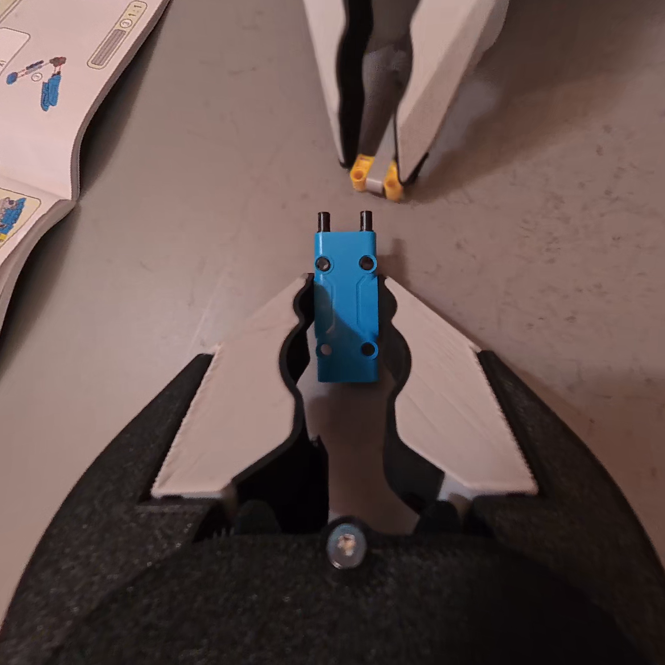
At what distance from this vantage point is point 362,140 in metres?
0.163

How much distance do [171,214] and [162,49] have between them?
0.091 meters

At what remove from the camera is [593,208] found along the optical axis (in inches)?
5.75

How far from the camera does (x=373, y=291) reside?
0.431 feet

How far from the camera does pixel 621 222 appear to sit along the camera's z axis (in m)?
0.144

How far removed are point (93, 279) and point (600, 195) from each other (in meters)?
0.230

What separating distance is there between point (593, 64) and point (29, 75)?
0.869ft

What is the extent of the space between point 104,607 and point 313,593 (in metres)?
0.026

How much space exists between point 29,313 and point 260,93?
0.490 feet

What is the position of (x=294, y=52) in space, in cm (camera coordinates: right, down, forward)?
(-1.8, -14.0, 17.2)

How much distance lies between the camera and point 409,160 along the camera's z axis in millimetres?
135

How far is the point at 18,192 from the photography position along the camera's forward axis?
17.3 cm

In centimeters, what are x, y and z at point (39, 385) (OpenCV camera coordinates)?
(-12.8, 2.2, 16.8)

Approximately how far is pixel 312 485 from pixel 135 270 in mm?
123

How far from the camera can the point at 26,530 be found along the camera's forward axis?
16.2 cm

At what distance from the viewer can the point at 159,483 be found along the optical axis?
0.220 ft

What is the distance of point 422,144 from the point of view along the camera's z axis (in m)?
0.129

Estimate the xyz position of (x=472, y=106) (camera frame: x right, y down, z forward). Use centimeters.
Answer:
(6.6, -10.6, 15.8)
